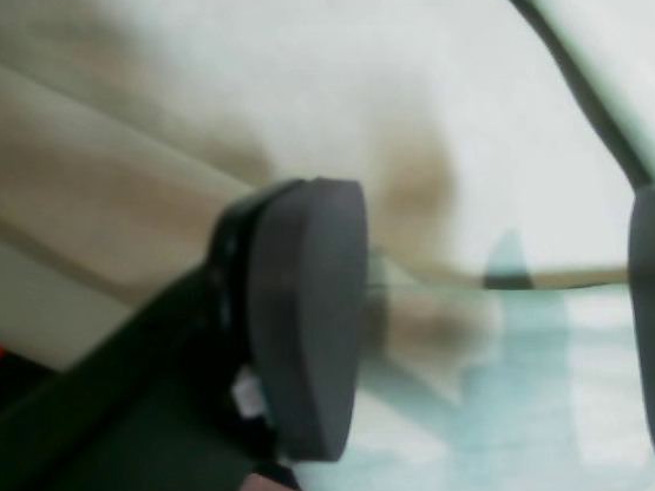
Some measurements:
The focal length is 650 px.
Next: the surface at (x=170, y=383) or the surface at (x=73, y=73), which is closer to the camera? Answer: The surface at (x=170, y=383), by the look of it.
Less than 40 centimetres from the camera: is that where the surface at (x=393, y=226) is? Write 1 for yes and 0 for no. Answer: 1
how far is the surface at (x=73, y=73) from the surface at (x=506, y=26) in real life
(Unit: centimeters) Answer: They're about 11.6 centimetres apart.
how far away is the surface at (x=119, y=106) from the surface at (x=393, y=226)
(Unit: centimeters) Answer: Best guess: 8.0 centimetres.
